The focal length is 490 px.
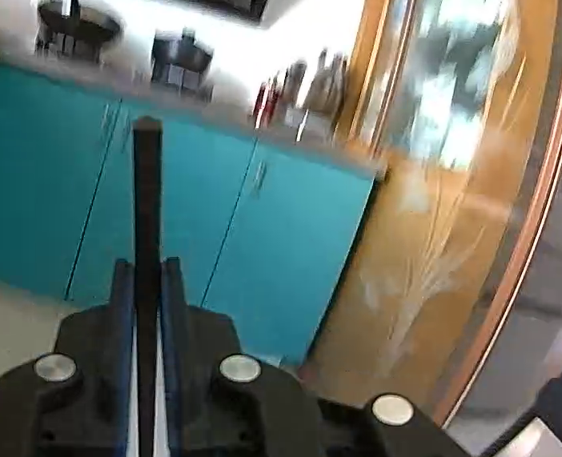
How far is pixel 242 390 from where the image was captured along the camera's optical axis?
85 mm

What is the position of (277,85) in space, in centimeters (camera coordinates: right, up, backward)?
(-0.3, 53.2, -180.1)

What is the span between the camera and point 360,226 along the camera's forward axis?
1.614 m

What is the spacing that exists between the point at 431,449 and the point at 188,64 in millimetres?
1578

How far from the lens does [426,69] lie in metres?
1.447

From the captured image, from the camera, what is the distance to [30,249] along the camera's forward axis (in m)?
1.345

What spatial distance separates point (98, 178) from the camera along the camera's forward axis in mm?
1334

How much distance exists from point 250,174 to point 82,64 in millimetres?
603

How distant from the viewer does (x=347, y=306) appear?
1.543m

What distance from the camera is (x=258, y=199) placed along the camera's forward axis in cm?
146.3

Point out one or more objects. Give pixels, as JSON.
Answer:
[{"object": "dark chopstick", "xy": [144, 244]}]

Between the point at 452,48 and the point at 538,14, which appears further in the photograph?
the point at 452,48

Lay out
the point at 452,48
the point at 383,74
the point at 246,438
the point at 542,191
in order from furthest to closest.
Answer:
the point at 383,74 > the point at 452,48 > the point at 542,191 > the point at 246,438

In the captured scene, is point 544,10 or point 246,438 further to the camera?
point 544,10

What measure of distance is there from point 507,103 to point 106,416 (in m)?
1.156

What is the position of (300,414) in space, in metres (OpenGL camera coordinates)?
(0.005, -0.032, -0.080)

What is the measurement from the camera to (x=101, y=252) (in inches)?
55.06

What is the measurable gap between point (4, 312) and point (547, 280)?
185.6 cm
